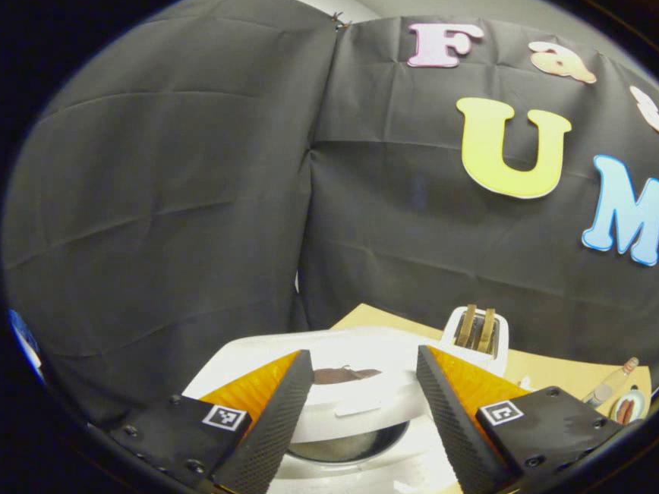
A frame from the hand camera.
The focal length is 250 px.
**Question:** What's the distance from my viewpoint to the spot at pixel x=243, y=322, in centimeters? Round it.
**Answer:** Around 85 centimeters.

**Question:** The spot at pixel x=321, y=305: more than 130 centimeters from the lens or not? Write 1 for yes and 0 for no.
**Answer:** 0

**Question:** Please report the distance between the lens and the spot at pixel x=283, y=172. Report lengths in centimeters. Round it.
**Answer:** Around 79 centimeters.

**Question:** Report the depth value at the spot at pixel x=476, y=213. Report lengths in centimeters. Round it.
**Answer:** Around 59 centimeters.

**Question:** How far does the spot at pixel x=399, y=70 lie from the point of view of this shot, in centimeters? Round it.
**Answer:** Around 58 centimeters.

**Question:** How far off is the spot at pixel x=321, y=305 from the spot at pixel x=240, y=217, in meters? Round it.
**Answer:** Around 0.53 meters.

